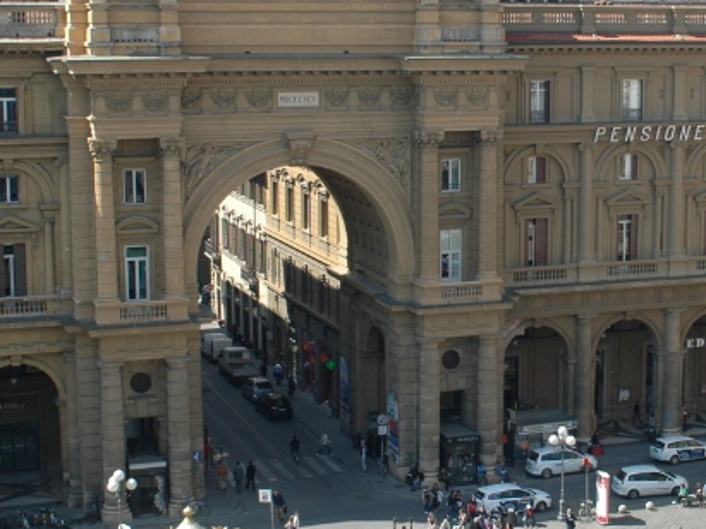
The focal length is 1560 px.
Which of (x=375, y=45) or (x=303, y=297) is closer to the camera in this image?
(x=375, y=45)

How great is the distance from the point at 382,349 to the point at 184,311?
11.4 metres

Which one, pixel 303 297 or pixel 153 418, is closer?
pixel 153 418

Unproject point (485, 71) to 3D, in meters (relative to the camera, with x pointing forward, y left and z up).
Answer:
(56.36, -4.80, 7.02)

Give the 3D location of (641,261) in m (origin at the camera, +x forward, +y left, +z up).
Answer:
(62.58, -11.70, 0.10)

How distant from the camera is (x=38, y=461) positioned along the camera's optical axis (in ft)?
198

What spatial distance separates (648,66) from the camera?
61333mm

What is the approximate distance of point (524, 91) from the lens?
197 feet

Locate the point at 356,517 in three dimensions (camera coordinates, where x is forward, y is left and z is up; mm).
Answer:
(55218, -142, -8913)

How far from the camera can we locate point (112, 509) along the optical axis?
54.6 meters

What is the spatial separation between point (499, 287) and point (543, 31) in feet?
34.2

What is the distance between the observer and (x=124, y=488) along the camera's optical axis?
51.4 m

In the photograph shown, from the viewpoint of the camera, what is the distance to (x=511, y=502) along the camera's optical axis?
55028 millimetres

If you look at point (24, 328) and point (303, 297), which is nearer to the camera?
point (24, 328)

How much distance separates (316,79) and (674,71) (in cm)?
1538

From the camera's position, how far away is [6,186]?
181ft

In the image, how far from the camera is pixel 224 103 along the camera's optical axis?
55.1 metres

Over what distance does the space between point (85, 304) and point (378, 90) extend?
12.8m

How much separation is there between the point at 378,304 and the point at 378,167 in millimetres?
6028

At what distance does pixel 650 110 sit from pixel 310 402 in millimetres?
21352

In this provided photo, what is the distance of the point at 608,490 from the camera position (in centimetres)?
5446
